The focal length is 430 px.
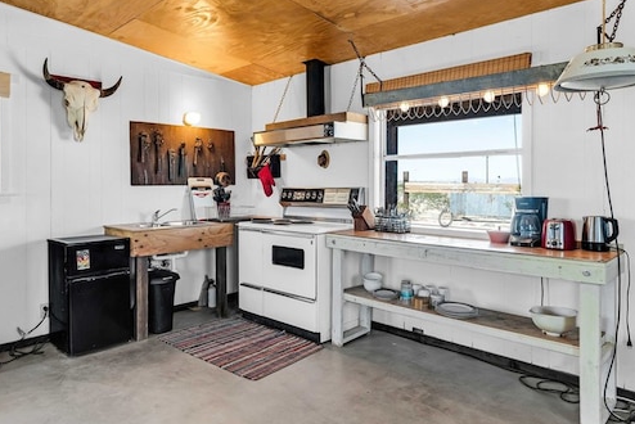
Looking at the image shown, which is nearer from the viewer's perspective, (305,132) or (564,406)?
(564,406)

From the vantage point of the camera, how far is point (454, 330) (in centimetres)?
373

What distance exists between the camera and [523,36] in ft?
10.8

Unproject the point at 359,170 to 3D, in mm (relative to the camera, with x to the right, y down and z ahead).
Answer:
(413, -422, 4375)

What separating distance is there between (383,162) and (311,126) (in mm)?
786

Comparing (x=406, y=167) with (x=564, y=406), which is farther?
(x=406, y=167)

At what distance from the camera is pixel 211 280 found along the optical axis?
4.86 meters

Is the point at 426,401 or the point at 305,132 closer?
the point at 426,401

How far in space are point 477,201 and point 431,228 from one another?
0.45 metres

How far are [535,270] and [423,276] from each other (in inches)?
49.4

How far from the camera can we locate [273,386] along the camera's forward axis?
9.90ft

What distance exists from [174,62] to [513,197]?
361cm

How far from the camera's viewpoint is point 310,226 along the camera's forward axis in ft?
13.7

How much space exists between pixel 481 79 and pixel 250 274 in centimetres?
271

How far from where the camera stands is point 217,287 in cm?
452

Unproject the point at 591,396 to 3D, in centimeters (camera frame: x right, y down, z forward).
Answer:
(152, 102, 254)

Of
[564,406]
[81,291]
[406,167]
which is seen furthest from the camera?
[406,167]

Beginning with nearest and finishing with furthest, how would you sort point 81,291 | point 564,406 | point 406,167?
point 564,406 < point 81,291 < point 406,167

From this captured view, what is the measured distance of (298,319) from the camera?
3915 millimetres

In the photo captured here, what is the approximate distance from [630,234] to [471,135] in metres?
1.33

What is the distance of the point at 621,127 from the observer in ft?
9.57

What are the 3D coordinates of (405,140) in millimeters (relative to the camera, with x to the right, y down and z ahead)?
(826, -677, 4132)

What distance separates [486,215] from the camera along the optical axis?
367 cm
